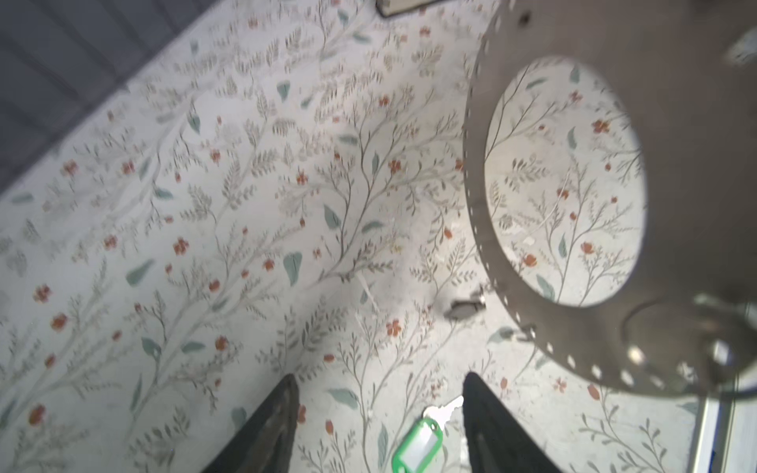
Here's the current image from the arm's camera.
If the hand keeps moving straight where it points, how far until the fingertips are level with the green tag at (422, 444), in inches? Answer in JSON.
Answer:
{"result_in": 2.3}
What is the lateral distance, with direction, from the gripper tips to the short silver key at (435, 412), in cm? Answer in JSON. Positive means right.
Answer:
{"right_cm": 4.8}
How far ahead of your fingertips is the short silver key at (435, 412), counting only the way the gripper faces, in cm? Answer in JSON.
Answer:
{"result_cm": 7.2}
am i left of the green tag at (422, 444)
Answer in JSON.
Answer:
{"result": true}
